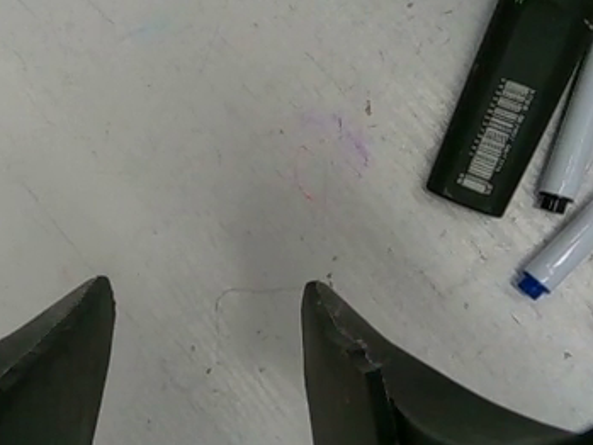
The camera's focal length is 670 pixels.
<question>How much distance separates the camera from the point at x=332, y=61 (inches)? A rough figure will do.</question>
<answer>Approximately 8 in.</answer>
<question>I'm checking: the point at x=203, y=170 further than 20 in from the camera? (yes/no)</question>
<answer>No.</answer>
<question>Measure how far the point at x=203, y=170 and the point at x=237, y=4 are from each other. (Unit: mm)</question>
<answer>Approximately 56 mm.</answer>
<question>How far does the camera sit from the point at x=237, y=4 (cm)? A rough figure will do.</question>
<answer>Approximately 22 cm.</answer>
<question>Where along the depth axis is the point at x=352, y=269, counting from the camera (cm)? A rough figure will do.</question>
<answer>Approximately 22 cm.</answer>
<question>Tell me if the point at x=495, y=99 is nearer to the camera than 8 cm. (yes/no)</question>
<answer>No.</answer>
